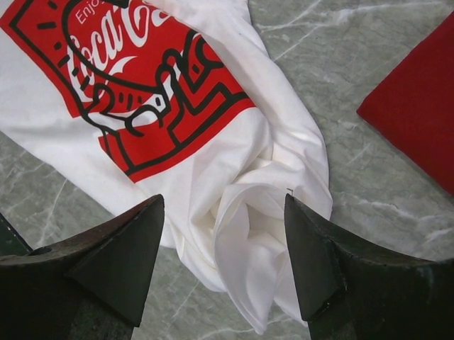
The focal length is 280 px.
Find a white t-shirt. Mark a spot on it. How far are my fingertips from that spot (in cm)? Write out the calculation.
Where the fingertips would meet: pixel (222, 203), depth ≈ 14.9 cm
White t-shirt: pixel (120, 97), depth ≈ 30.8 cm
Ahead = object depth − fingertip depth = 30.8 − 14.9 = 15.9 cm
Right of the fingertips ≈ -11.8 cm
Down from the fingertips ≈ -9.7 cm
Total distance = √(ahead² + right² + down²) = √(15.9² + (-11.8)² + (-9.7)²) = 22.0 cm
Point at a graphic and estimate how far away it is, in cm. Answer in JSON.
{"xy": [133, 72], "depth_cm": 29.6}
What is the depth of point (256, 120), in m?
0.24
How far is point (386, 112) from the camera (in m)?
0.23
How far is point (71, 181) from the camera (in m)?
0.33
